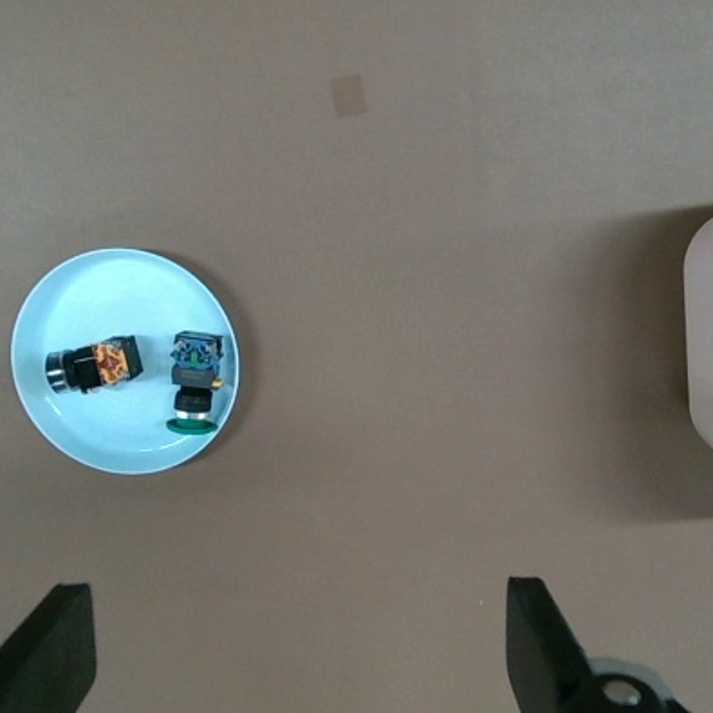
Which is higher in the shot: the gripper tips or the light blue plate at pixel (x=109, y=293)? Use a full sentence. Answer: The light blue plate at pixel (x=109, y=293) is higher in the shot.
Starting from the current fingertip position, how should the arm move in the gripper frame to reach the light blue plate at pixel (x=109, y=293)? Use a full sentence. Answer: Along the gripper's own axes, the light blue plate is offset from the fingertips by 183 millimetres left, 56 millimetres up and 404 millimetres forward.
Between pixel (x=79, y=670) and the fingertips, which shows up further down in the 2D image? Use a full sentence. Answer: Pixel (x=79, y=670) is further down in the 2D image.
